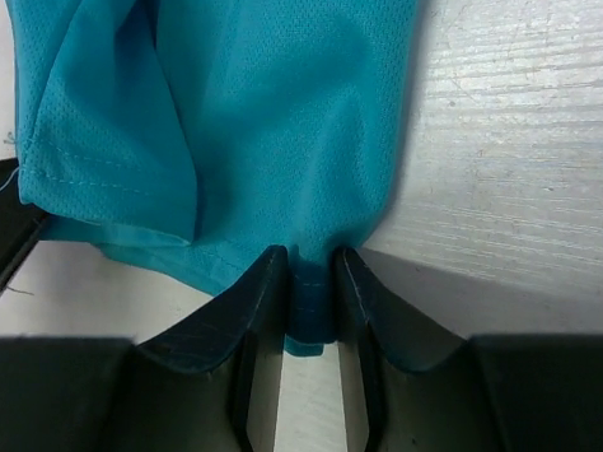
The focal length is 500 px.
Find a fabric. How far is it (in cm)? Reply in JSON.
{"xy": [214, 31], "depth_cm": 16.6}
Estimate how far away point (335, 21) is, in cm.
13.5
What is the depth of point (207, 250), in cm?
17.6
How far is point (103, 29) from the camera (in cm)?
15.1
